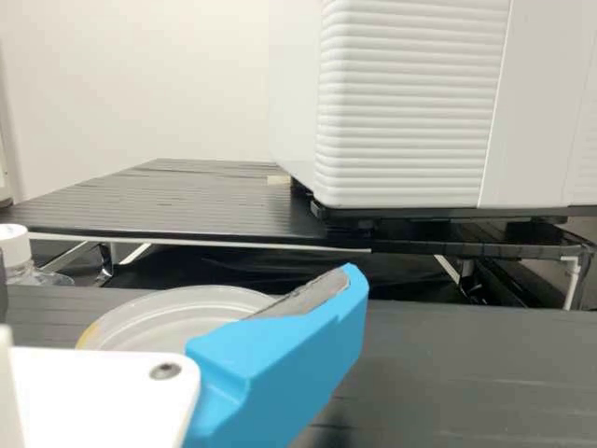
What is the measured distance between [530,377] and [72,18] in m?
1.103

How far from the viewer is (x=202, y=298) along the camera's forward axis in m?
0.218

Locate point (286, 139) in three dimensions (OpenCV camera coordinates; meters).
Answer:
(-0.013, -0.098, 0.489)

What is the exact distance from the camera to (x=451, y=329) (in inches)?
8.76

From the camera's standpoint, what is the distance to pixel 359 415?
0.517ft

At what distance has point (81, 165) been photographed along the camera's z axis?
1036 millimetres

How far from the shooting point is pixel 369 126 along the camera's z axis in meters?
0.303

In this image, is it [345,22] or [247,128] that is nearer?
[345,22]

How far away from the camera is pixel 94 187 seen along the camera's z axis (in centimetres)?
59.8

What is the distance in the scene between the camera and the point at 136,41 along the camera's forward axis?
95.1 centimetres

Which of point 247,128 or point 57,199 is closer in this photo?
point 57,199

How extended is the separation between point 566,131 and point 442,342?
0.707 feet

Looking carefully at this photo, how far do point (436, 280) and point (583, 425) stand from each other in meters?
0.604

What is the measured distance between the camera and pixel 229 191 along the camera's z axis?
59.2 centimetres

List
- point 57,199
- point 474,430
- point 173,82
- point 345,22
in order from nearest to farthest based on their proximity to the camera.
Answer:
point 474,430, point 345,22, point 57,199, point 173,82

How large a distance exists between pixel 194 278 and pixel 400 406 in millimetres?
592

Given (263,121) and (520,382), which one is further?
(263,121)

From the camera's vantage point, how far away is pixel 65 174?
1.043 metres

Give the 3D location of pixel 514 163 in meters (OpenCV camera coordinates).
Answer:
(0.166, -0.046, 0.326)

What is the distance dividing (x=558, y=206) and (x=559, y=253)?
0.171 ft

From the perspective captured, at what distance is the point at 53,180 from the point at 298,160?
2.848 ft

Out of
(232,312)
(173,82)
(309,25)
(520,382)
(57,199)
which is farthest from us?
(173,82)

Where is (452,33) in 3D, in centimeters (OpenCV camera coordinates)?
(10.5, -13.0, 28.8)
